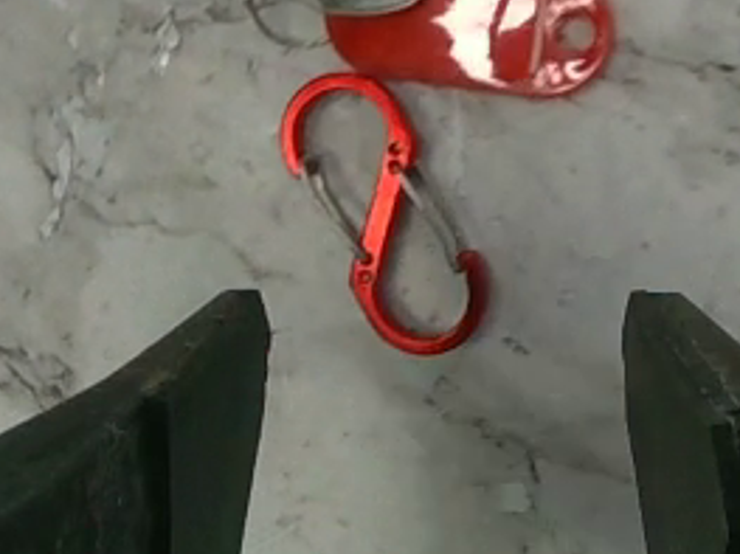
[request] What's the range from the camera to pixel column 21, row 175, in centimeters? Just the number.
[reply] 21.5
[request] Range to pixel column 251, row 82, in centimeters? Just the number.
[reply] 19.7
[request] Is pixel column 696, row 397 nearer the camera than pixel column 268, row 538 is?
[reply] yes
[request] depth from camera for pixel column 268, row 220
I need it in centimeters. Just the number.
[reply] 20.0
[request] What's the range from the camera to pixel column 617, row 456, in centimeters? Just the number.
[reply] 18.8
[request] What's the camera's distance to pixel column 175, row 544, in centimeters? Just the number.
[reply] 10.8
